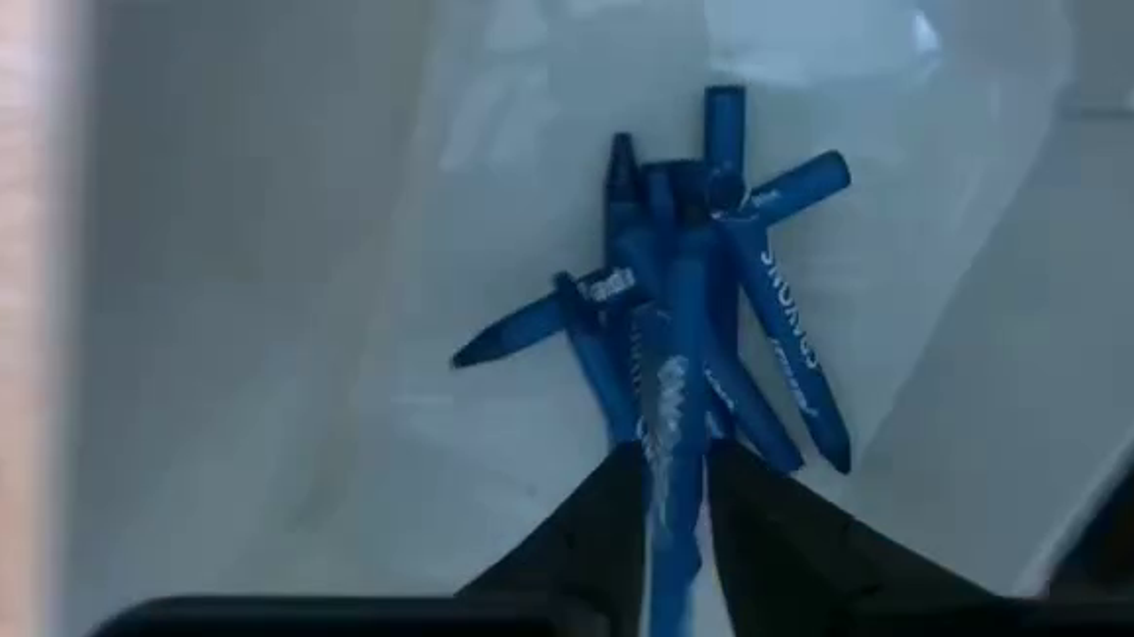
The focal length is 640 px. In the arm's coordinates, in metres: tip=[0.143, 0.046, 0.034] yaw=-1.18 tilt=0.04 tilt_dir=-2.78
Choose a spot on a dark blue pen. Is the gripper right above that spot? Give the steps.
Dark blue pen: at (666, 441)
Where the gripper would land: (671, 447)
Error right in the picture ≈ -0.001 m
Error up in the picture ≈ 0.000 m
Picture right, in the arm's axes = (cos(yaw), sin(yaw)) = (cos(-1.18), sin(-1.18)) = (0.381, -0.925)
Picture up, in the arm's axes = (-sin(yaw), cos(yaw)) = (0.925, 0.381)
Move = error right × picture right + error up × picture up = -0.001 × (0.381, -0.925) + 0.000 × (0.925, 0.381) = (0.000, 0.001) m
Target = tip + move = (0.143, 0.046) + (0.000, 0.001) = (0.143, 0.047) m
Distance to move = √(0.000² + 0.001²) = 0.001 m
Lined up (within 0.02 m)? 0.001 < 0.02, so yes
